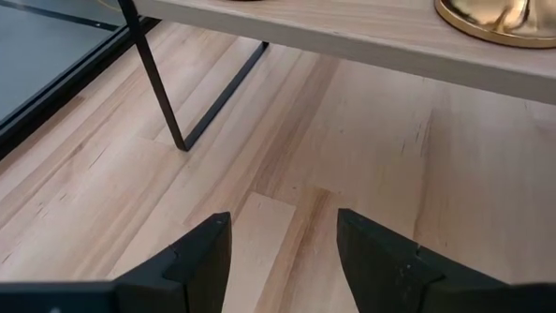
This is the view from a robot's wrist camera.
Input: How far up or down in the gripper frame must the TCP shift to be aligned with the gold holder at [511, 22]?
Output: 7.2cm up.
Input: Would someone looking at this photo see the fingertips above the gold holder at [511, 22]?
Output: Nope.
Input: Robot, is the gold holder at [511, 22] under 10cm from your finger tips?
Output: Nope.
